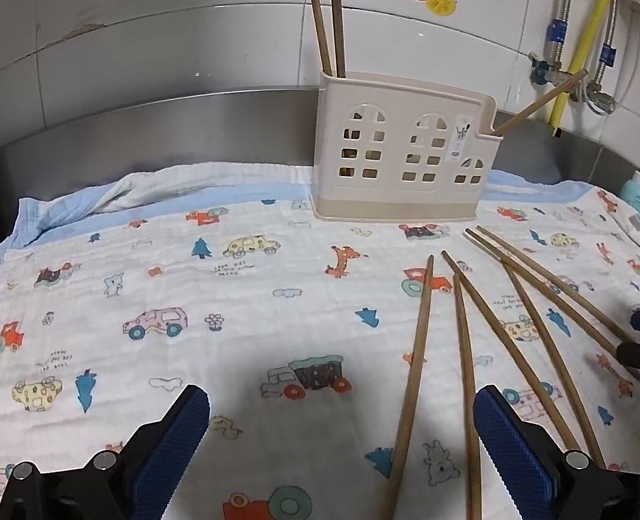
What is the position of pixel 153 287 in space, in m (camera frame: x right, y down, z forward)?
(-0.135, 0.019, 0.249)

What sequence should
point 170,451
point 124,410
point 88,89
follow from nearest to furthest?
point 170,451
point 124,410
point 88,89

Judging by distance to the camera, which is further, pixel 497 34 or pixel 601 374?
pixel 497 34

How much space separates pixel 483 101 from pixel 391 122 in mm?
143

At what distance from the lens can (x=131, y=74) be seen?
306 millimetres

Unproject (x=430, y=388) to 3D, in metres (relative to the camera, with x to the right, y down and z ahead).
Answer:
(0.070, 0.081, 0.194)

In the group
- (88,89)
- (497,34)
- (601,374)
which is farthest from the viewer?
(497,34)

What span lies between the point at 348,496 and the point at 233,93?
0.381 metres

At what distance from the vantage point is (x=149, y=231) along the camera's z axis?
0.310 m

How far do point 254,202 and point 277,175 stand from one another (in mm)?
54

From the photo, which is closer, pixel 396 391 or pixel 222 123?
pixel 396 391

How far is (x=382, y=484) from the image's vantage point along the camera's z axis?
14.6 cm

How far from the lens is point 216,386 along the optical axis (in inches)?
7.35

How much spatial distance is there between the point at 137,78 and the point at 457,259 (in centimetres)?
40.7

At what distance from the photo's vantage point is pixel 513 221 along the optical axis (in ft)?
1.258

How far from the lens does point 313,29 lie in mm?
333

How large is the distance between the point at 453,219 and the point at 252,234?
22.1cm

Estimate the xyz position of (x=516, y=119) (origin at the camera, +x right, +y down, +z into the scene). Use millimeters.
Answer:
(196, -150, 281)

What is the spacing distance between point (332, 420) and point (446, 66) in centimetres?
45.6

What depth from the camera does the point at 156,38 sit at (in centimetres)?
28.9

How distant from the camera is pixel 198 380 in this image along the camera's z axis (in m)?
0.189

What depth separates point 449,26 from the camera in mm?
353
